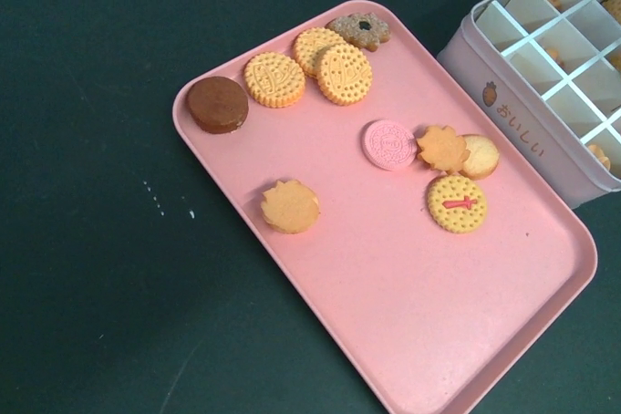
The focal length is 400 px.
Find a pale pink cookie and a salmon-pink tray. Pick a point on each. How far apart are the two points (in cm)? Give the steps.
Pale pink cookie: at (389, 146), depth ≈ 31.7 cm
Salmon-pink tray: at (435, 301), depth ≈ 29.0 cm
Gap in the image plane ≈ 12.2 cm
Depth gap = 31.7 − 29.0 = 2.7 cm
Straight-line distance = √(gap in the image plane² + depth gap²) = √(12.2² + 2.7²) = 12.5 cm
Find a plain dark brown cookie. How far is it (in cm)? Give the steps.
Position in the image: (218, 99)
Edge pixels: (188, 105), (247, 105)
Size in pixels = 247 − 188 = 59 px
Real size ≈ 4.3 cm
Depth = focal length × real size / size in pixels = 400 × 4.3 / 59 = 29.2 cm
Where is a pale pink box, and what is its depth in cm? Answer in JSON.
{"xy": [564, 107], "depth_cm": 32.0}
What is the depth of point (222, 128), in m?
0.29
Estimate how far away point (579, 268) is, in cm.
31.4
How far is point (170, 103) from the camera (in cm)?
30.6
